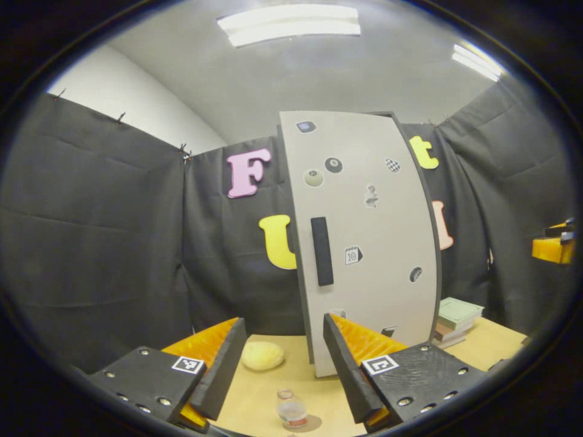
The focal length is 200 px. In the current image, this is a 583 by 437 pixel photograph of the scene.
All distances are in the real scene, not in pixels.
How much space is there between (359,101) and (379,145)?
7.399ft

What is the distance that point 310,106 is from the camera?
88.63 inches

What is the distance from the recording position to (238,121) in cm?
246.8

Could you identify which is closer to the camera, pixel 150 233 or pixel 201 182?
pixel 150 233

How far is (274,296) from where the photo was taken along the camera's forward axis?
0.945 meters

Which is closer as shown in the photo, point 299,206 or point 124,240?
point 299,206

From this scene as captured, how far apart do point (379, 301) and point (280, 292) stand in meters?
0.598

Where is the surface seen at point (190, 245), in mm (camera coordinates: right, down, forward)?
(-613, 186, 1056)

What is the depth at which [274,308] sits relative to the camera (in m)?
0.936

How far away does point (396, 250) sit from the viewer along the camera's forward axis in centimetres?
48.6

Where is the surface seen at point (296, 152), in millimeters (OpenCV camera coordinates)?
(15, -230, 561)

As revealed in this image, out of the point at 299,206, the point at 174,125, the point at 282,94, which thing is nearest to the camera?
the point at 299,206

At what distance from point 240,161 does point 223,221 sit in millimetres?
459

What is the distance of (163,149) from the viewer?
1082mm

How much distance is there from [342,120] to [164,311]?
132.2cm

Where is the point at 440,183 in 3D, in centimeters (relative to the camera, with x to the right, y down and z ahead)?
(91.8, -24.5, 91.6)

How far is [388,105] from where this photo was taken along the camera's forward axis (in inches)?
81.77

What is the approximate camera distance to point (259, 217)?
1053 millimetres

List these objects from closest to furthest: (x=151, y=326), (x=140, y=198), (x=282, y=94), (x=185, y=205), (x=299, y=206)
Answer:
(x=299, y=206), (x=151, y=326), (x=140, y=198), (x=185, y=205), (x=282, y=94)

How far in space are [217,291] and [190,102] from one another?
2520 mm

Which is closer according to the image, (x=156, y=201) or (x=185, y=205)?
(x=156, y=201)

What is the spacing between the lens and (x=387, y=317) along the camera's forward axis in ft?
1.439

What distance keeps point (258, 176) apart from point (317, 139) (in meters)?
0.620
